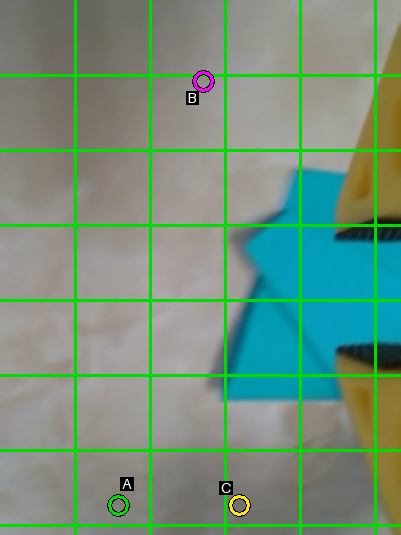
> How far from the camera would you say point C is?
26.6cm
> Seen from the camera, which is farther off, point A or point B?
point A
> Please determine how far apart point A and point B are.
20.3cm
